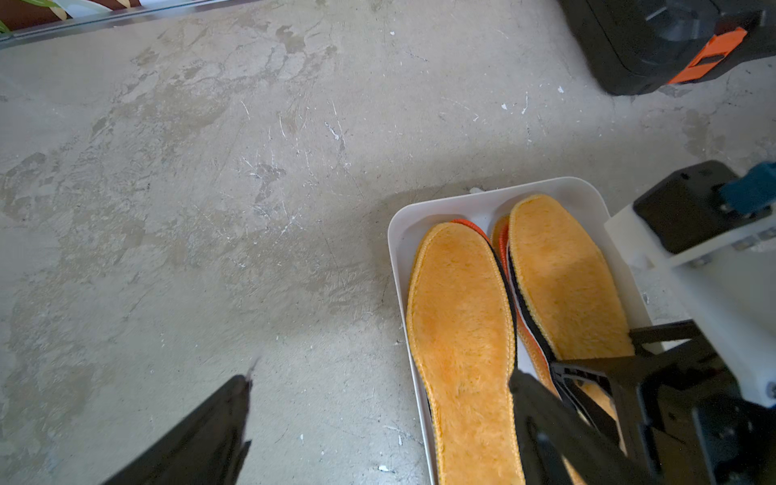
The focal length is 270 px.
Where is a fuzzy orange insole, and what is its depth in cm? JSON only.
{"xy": [459, 314], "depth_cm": 20.9}
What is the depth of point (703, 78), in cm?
29.1
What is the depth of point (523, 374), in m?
0.094
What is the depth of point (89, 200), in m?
0.279
